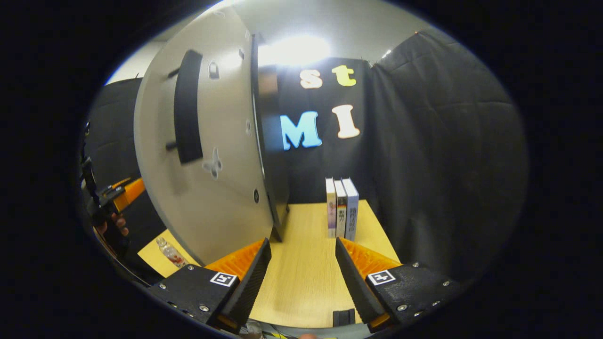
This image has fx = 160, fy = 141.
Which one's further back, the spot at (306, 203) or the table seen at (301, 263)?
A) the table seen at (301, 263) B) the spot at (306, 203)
B)
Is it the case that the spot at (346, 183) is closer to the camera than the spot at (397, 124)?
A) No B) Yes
B)
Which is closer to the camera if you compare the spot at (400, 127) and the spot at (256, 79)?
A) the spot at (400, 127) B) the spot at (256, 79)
B)
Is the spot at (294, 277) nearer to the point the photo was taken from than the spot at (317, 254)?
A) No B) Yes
B)
